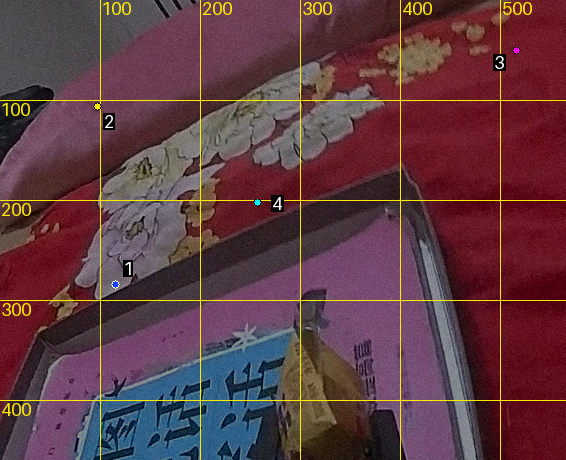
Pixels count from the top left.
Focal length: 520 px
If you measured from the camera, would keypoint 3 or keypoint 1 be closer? Looks like keypoint 3.
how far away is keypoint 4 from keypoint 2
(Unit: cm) Looks like 45.2 cm.
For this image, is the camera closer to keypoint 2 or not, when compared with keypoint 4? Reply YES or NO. NO
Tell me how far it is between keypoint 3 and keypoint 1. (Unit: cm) Looks like 37.5 cm.
